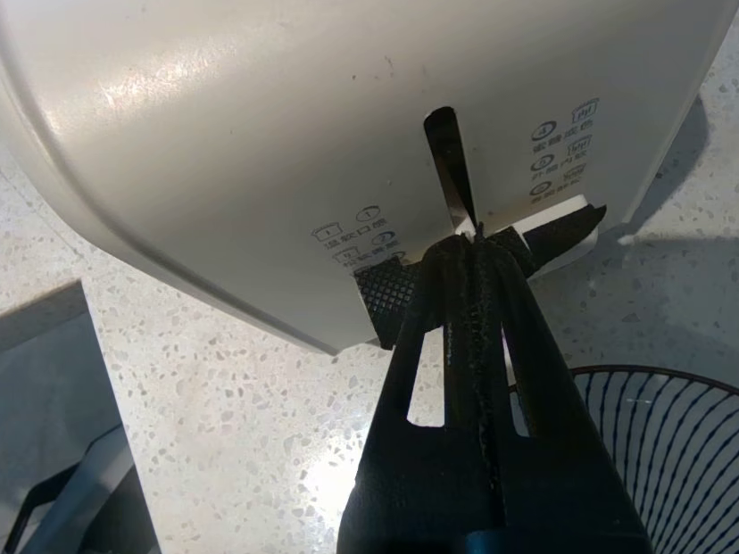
Question: How far is the point at <705, 491> from me, looking through this camera? A rough figure will do.
Answer: Looks like 19 cm.

Question: Which one is deeper in the image, the point at <715, 352> or the point at <489, 171>?
Answer: The point at <715, 352> is deeper.

Question: How far does the camera sit from the point at <301, 508>? A rough figure will do.
Answer: About 22 cm from the camera.

Question: camera to the point at <701, 366> distance pls
A rough figure will do.
Answer: Depth: 20 cm.

